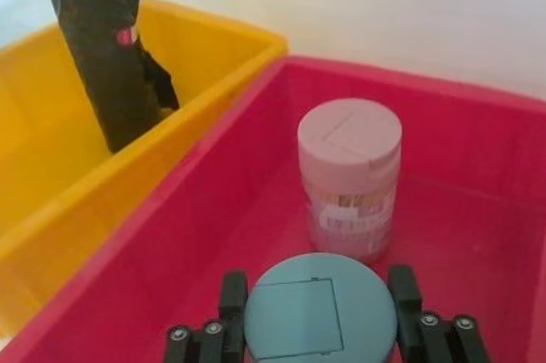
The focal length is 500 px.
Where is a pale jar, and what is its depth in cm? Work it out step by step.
Position in the image: (350, 180)
Edges: (302, 180), (398, 180)
Apparent size = 398 - 302 = 96 px
True size ~ 4.5 cm
Depth = focal length * true size / apparent size = 500 * 4.5 / 96 = 23.4 cm
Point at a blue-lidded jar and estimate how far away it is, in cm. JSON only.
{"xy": [312, 323], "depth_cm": 15.4}
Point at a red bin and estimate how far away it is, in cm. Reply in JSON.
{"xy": [501, 150], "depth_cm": 27.5}
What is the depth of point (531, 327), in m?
0.169
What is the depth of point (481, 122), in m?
0.270
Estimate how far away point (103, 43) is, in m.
0.291
